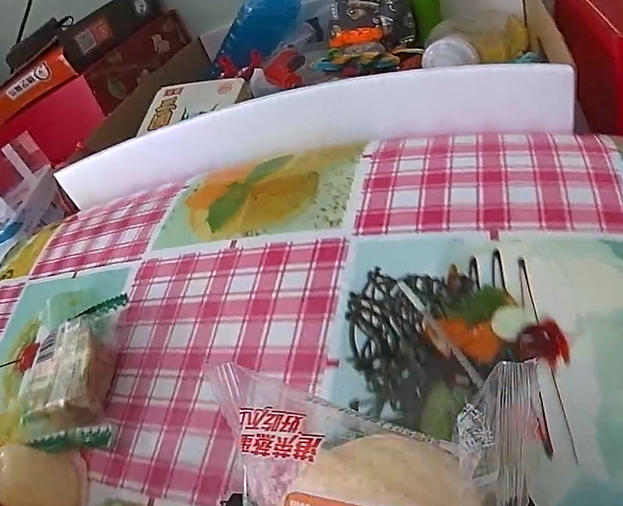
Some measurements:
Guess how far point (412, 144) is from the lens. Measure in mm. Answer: roughly 250 mm
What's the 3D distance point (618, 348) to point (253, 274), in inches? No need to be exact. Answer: roughly 6 in
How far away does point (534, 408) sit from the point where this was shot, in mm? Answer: roughly 132 mm
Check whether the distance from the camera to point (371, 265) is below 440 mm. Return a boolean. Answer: true
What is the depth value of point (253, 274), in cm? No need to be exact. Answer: roughly 22 cm
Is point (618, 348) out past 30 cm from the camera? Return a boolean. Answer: false
